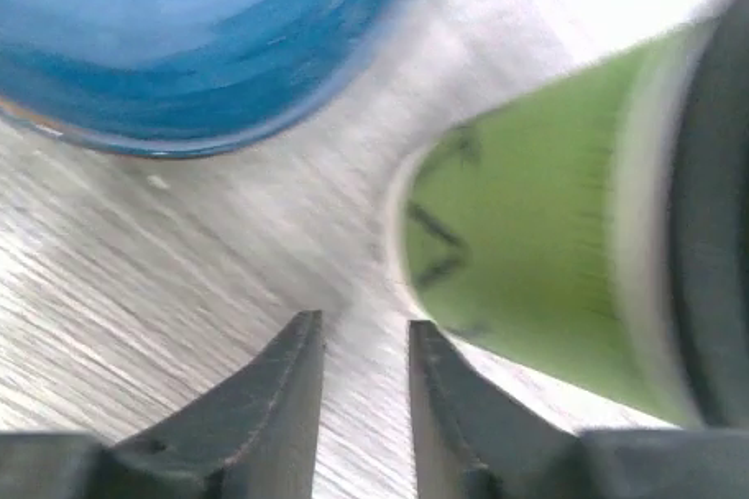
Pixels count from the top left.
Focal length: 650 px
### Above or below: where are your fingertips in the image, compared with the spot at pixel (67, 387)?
above

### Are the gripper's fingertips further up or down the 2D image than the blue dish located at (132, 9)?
down

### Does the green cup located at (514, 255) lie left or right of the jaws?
right

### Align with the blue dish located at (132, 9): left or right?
left

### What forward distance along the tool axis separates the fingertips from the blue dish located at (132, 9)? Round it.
approx. 5 centimetres

